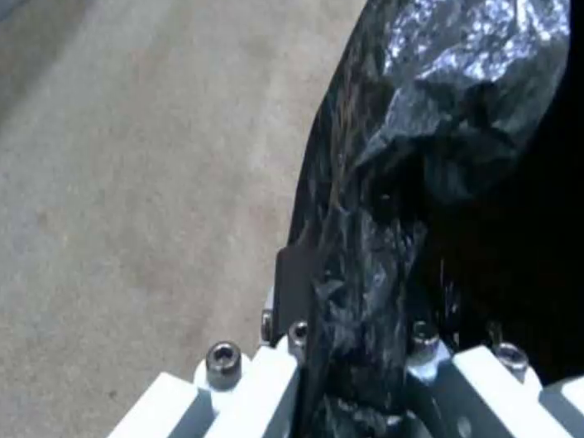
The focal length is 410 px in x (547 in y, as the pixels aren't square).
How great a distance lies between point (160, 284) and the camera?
50.6 cm

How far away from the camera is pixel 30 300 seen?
454 mm

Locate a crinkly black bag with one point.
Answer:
(466, 108)

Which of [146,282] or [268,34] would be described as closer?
[146,282]

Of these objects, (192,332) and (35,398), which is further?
(192,332)

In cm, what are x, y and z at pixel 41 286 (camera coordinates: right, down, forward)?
(-28.6, 5.8, 46.6)

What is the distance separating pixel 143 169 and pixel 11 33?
0.268 metres

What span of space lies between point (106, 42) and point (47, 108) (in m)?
0.140

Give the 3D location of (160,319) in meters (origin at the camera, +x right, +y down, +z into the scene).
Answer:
(-0.157, 0.090, 0.485)

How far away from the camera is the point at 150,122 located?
24.46 inches

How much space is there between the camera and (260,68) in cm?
75.1

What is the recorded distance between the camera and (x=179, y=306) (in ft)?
1.635

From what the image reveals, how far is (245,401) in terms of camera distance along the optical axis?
0.080 meters

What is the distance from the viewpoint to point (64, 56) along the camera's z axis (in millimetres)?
633

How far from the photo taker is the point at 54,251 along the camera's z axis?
0.488 meters

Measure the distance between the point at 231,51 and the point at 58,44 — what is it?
275mm

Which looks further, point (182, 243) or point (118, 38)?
point (118, 38)

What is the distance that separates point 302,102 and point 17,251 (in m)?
0.467
